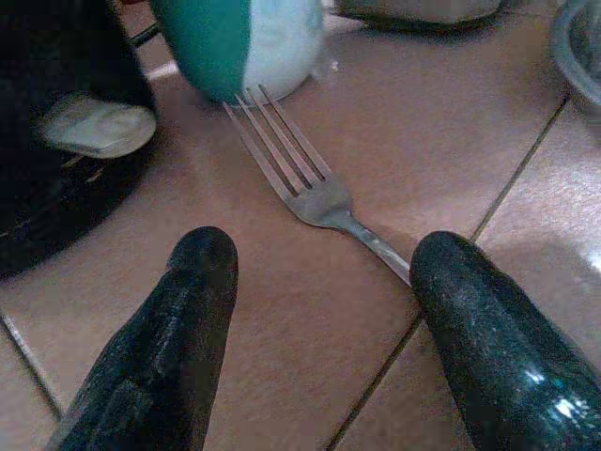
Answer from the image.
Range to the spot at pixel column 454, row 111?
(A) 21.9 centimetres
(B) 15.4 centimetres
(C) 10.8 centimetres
(B) 15.4 centimetres
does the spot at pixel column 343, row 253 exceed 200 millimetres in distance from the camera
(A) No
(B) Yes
(A) No
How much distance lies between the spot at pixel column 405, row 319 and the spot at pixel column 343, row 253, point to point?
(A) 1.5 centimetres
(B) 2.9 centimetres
(B) 2.9 centimetres
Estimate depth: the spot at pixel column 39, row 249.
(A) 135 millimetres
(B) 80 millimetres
(A) 135 millimetres
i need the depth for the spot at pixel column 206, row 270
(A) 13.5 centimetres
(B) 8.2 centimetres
(B) 8.2 centimetres
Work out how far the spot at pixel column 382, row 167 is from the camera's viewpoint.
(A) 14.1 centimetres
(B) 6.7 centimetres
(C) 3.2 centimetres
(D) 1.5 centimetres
(A) 14.1 centimetres
